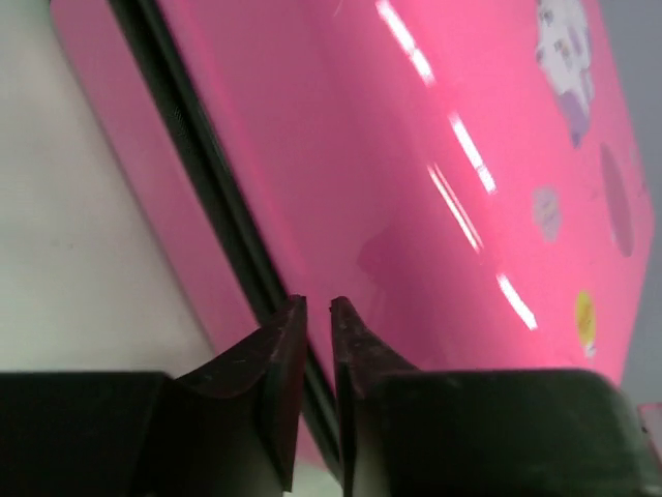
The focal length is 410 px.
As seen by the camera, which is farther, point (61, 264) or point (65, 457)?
point (61, 264)

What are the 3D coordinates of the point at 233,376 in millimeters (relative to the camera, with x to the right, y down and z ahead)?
(-19, 23, 75)

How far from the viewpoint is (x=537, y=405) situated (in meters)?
0.03

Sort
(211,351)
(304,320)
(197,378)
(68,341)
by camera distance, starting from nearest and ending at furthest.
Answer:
(197,378), (304,320), (68,341), (211,351)

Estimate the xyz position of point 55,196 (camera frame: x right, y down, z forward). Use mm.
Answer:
(-165, -34, 238)

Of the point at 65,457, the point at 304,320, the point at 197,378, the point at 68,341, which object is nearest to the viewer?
the point at 65,457

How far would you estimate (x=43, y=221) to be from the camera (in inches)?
9.12

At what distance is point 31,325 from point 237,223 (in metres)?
0.14

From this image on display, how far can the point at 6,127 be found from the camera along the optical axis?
0.743ft

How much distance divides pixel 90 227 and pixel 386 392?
267mm

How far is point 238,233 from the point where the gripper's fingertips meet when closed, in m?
0.05

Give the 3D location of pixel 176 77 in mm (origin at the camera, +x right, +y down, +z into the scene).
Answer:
(-62, -70, 159)

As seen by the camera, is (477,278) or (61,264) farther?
(61,264)

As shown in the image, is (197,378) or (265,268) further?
(265,268)

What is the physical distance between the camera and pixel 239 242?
177 millimetres

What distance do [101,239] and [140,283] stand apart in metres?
0.04

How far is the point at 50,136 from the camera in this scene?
24.1 cm

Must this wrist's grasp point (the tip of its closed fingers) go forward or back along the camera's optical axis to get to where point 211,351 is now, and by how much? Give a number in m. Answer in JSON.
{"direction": "forward", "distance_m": 0.145}

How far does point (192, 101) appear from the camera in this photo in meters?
0.16

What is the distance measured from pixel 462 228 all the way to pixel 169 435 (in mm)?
123

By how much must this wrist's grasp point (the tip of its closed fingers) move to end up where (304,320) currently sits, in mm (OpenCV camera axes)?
(-4, 7, -8)

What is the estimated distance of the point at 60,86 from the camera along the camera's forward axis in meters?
0.25

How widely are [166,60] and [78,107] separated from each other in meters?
0.14

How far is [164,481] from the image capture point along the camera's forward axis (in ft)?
0.12

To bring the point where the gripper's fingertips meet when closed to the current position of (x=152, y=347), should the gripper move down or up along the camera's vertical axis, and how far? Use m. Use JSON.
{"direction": "down", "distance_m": 0.045}

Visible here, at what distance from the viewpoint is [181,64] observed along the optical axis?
156 mm

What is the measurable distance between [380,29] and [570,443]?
0.414 feet
